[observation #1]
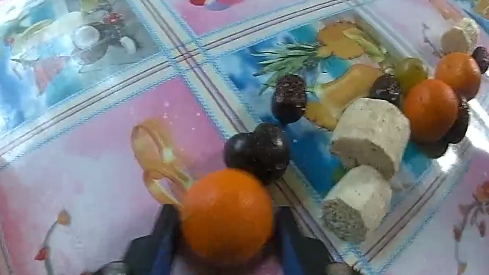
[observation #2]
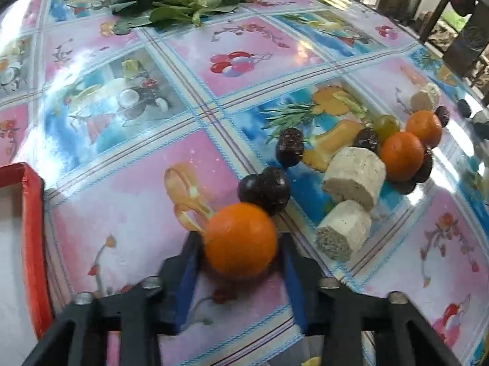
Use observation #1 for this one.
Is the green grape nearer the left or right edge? Right.
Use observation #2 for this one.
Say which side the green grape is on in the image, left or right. Right.
